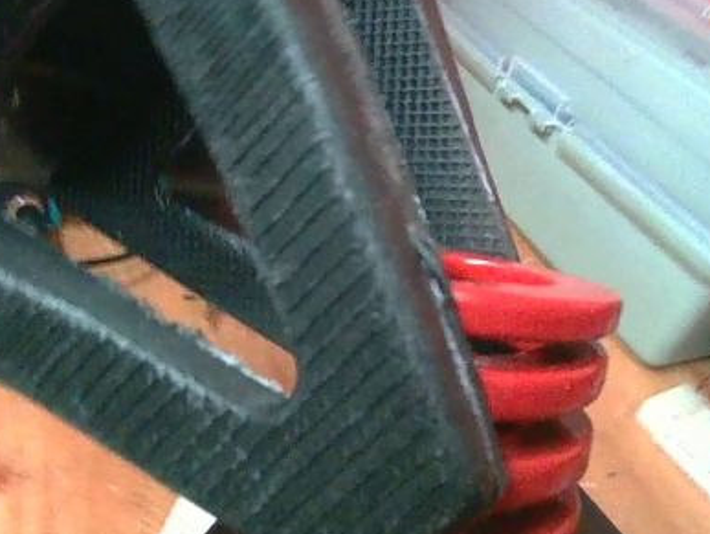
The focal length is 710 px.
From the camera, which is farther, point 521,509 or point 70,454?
point 70,454

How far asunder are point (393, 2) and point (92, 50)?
4.5 cm

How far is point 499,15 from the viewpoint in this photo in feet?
1.977

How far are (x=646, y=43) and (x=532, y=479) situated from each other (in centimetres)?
48.4

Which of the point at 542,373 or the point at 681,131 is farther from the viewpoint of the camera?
the point at 681,131

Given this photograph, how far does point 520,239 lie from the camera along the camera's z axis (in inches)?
23.64

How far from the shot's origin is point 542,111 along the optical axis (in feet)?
1.789

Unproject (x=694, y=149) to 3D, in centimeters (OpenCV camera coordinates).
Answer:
(22.2, -7.7, 44.8)

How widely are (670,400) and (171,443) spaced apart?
0.462 m

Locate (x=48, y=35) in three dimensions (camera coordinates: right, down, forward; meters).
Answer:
(-0.041, -0.031, 0.098)

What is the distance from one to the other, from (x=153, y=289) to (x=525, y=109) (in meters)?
0.322

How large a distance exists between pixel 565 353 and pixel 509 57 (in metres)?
0.563

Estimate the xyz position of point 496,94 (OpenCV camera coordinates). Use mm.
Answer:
(121, -147, 596)

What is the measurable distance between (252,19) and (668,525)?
0.426 m

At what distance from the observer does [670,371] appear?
0.506 m

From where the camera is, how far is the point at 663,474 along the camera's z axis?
42.5 cm

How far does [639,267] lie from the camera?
1.584 ft

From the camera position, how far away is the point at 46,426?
0.350 m

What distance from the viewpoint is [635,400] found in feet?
1.554

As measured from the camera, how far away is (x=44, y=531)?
1.020ft

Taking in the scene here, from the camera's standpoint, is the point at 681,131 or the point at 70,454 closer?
the point at 70,454

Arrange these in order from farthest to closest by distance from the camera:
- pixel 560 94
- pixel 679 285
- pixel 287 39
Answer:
1. pixel 560 94
2. pixel 679 285
3. pixel 287 39

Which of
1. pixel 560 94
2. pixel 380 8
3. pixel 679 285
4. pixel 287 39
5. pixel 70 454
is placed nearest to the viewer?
pixel 287 39
